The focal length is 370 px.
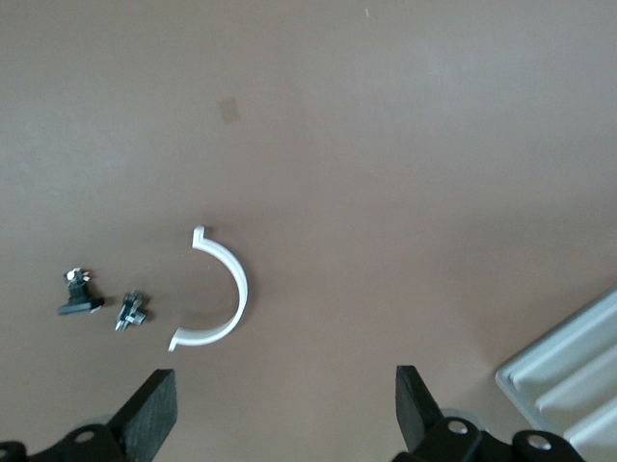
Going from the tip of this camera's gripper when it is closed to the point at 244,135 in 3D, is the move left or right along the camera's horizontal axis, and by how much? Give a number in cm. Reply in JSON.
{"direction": "left", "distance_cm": 8.0}

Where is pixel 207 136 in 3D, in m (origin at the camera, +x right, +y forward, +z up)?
(-0.140, 0.502, 0.134)

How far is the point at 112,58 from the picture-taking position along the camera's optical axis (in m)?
0.48

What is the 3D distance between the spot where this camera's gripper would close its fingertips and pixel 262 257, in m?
0.38

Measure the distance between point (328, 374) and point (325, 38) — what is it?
1.581ft

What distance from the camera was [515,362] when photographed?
565 mm

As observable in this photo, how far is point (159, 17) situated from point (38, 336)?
49.8cm

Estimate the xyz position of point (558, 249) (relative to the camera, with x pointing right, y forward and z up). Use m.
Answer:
(0.356, 0.534, -0.021)

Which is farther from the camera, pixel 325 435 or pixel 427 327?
pixel 325 435

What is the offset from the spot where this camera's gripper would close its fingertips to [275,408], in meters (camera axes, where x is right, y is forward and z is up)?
(-0.048, 0.430, -0.215)

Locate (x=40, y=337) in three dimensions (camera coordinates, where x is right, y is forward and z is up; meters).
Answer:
(-0.417, 0.569, -0.157)

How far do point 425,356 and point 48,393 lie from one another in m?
0.60

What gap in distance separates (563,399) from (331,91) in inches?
19.97

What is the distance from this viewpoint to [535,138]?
19.69 inches

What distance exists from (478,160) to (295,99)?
0.26 meters

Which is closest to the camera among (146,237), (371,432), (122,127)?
(122,127)

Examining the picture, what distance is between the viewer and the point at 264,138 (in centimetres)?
50.2

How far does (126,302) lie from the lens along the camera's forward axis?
1.803ft

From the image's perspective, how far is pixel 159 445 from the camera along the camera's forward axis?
13.4 cm

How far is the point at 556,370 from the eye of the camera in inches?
20.82

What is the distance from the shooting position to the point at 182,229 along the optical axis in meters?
0.53

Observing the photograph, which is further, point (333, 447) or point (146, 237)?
point (333, 447)

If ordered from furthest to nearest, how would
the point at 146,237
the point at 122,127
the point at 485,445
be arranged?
the point at 146,237 → the point at 122,127 → the point at 485,445

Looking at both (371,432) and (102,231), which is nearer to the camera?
(102,231)

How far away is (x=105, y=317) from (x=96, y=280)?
0.193 ft

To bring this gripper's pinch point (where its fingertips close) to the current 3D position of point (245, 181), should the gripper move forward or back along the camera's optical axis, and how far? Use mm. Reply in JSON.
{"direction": "forward", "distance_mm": 351}

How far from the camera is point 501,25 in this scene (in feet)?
1.54
